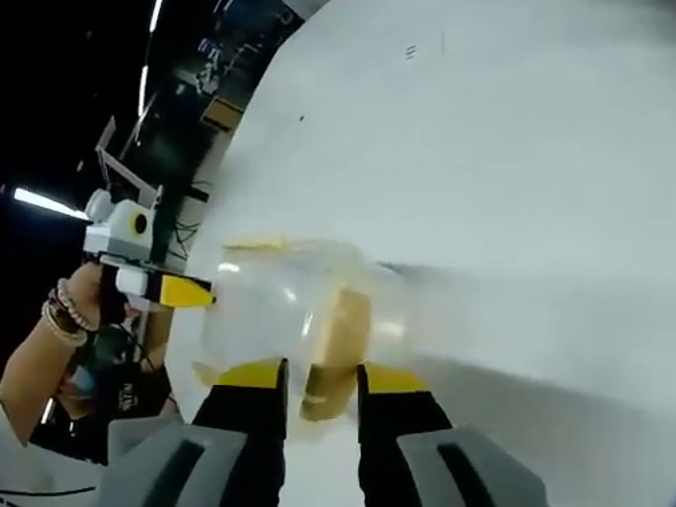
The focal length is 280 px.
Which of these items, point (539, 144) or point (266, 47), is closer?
point (539, 144)

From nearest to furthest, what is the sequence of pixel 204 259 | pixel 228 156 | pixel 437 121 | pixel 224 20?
1. pixel 437 121
2. pixel 204 259
3. pixel 228 156
4. pixel 224 20

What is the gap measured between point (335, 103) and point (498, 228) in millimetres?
289

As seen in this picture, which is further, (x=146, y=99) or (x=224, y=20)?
(x=146, y=99)

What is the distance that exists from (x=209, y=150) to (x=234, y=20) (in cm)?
268.1

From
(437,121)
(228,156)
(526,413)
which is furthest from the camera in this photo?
(228,156)

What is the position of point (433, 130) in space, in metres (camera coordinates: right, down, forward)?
(0.078, -0.097, 0.203)

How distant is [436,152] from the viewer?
0.644 feet

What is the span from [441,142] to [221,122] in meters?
5.498

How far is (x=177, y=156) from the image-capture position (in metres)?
4.809

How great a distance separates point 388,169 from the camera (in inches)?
9.15

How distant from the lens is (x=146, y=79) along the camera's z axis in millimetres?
3845

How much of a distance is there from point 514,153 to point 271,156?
1.330 ft

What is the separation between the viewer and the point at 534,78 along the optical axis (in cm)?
13.8

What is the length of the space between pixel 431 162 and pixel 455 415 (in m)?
0.171

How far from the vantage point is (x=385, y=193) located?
0.742ft

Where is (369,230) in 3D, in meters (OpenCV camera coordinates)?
(0.025, -0.019, 0.228)

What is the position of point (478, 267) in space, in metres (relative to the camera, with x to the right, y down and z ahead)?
(0.081, 0.009, 0.150)

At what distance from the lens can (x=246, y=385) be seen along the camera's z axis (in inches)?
3.43

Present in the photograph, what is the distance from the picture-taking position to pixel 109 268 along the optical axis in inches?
9.38

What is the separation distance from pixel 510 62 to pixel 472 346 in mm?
209

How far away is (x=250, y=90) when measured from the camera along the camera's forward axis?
173.16 inches

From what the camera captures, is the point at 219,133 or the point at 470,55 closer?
the point at 470,55
